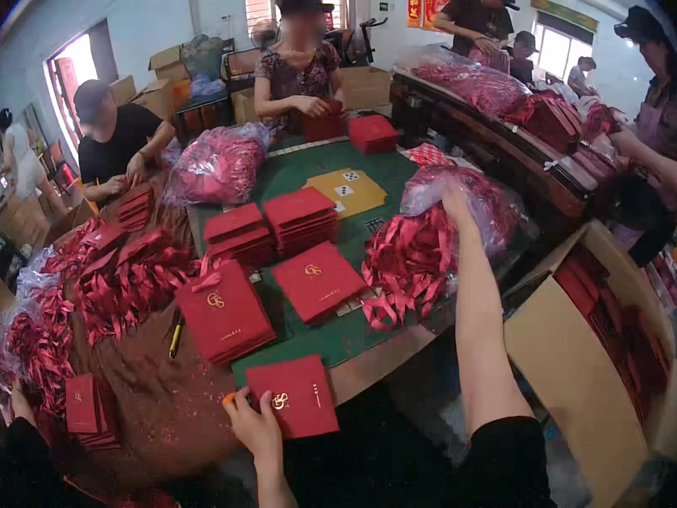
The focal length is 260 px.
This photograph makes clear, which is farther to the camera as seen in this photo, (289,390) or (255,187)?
(255,187)

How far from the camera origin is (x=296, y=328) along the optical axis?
483 mm

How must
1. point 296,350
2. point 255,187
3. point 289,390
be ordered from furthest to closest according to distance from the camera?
point 255,187
point 296,350
point 289,390

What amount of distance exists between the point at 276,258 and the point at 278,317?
133 mm

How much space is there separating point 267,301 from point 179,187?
470 millimetres

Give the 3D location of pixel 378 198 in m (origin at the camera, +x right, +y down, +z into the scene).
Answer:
(0.115, -0.161, 0.737)

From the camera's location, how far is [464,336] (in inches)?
12.89

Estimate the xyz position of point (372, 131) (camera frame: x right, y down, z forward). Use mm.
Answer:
(141, -502, 982)

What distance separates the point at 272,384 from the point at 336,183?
0.592m

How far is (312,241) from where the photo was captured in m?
0.574

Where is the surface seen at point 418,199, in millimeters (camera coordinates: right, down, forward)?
(200, -136, 623)

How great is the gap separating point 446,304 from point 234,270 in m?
0.419

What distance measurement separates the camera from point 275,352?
44.9 cm

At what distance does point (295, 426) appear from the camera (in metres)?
0.369

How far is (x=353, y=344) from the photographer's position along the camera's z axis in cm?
46.3

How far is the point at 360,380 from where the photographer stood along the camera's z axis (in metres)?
0.441

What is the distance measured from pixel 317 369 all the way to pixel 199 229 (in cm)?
49.9

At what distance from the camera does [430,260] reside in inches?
21.07

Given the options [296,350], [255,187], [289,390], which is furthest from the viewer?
[255,187]

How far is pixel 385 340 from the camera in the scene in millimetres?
468

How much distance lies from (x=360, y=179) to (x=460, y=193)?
14.25 inches
